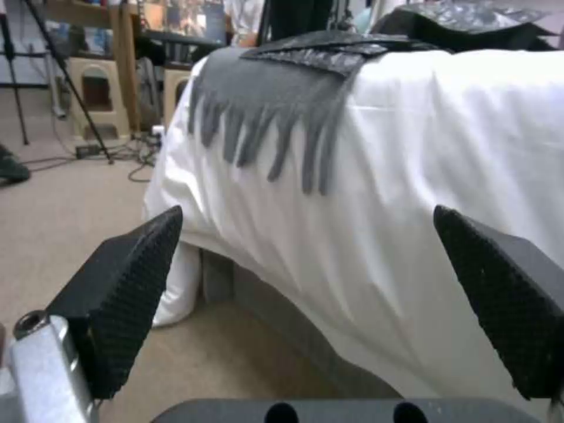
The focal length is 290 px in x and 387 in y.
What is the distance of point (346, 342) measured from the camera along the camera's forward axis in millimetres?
369

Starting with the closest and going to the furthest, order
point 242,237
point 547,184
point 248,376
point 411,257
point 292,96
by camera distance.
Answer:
point 547,184
point 411,257
point 292,96
point 242,237
point 248,376

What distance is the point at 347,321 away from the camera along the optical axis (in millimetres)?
352

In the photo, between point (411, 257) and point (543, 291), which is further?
point (411, 257)

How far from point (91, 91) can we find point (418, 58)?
7.754ft

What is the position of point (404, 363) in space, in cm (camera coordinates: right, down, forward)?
(13.0, 12.4, 30.9)

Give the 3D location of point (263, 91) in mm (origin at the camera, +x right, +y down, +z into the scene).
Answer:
(-32, -141, 452)

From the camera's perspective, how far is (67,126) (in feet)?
6.844

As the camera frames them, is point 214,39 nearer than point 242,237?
No

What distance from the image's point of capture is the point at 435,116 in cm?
26.8

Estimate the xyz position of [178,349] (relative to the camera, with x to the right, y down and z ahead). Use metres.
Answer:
(-0.256, 0.255, 0.699)

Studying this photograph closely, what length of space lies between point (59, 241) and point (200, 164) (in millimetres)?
771

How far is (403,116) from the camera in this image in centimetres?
28.8

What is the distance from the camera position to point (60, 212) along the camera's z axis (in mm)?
1163

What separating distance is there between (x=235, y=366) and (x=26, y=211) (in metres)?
1.055

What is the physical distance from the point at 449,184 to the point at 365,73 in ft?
0.439

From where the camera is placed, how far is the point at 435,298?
0.268 meters

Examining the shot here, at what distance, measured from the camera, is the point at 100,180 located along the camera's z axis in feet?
4.780

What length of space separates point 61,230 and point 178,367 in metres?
0.745

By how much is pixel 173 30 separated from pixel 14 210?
40.87 inches

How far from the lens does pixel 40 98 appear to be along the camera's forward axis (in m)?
2.632

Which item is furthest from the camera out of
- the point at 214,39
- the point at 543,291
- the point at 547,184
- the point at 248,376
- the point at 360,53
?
the point at 214,39

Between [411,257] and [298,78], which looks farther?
[298,78]
